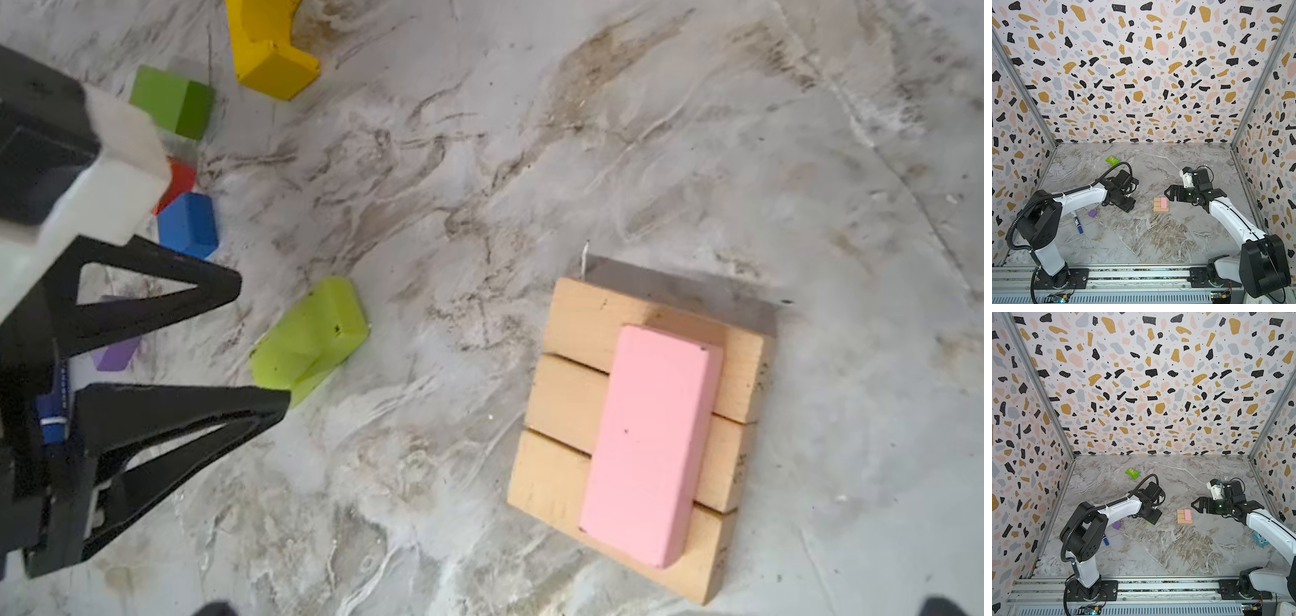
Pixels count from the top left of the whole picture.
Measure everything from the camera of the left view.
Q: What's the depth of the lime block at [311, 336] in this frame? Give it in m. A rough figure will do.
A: About 0.31 meters
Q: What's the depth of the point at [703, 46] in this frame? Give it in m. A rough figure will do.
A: About 0.22 meters
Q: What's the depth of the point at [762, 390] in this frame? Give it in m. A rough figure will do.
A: About 0.20 meters
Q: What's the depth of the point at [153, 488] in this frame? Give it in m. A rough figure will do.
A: About 0.26 meters
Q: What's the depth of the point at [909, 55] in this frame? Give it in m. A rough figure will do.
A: About 0.18 meters
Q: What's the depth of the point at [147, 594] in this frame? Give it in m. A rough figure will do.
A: About 0.40 meters
